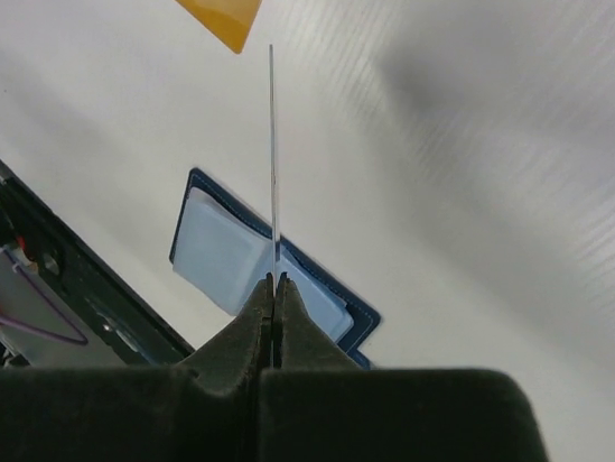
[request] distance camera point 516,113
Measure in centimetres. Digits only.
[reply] 17.5
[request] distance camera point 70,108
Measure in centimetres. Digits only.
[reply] 34.7
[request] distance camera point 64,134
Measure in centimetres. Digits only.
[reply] 37.1
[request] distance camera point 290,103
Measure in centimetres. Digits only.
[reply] 23.0
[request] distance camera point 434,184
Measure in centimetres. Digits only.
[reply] 20.8
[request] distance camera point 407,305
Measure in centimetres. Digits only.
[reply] 25.2
